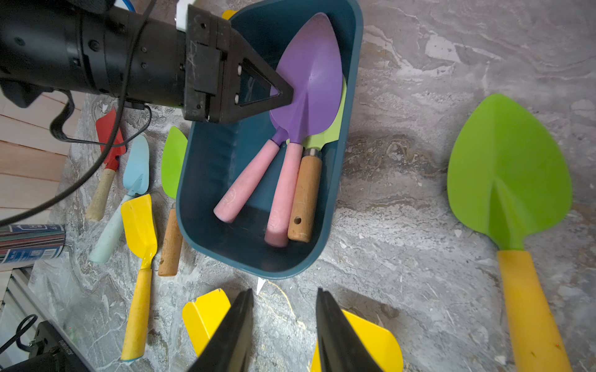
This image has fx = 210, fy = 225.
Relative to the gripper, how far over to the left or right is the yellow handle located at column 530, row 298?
right by 0.164 meters
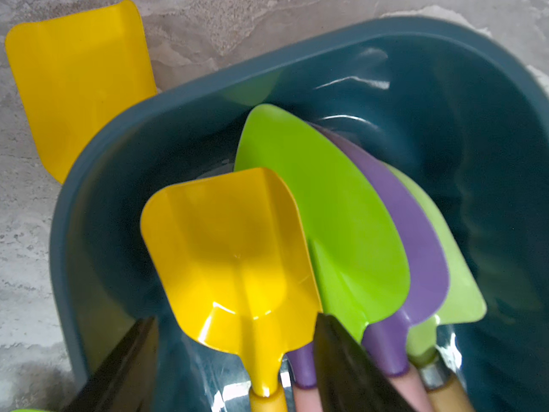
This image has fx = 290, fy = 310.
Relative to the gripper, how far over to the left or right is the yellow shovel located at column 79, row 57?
left by 0.076 meters
